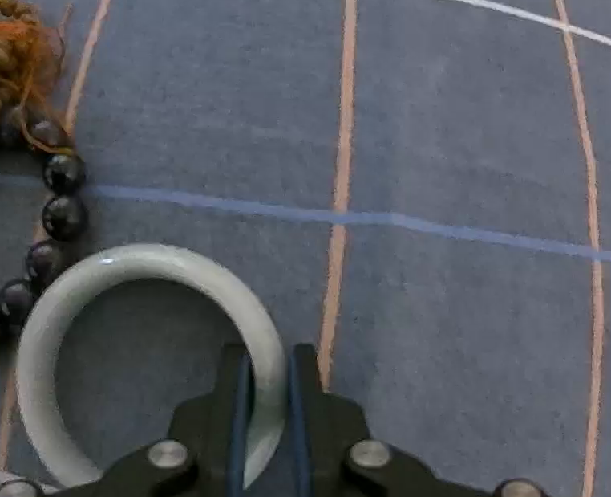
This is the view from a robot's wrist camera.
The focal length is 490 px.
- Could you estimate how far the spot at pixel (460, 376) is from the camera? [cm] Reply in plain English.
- From the lens, the spot at pixel (460, 376) is about 13.0 cm away.
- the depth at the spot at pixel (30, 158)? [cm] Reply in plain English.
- The depth of the spot at pixel (30, 158) is 13.8 cm.
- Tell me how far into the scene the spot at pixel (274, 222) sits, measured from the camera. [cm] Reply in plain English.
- In this image, the depth of the spot at pixel (274, 222) is roughly 13.6 cm.
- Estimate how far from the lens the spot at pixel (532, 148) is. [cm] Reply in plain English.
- The distance from the camera to the spot at pixel (532, 148) is 14.9 cm.
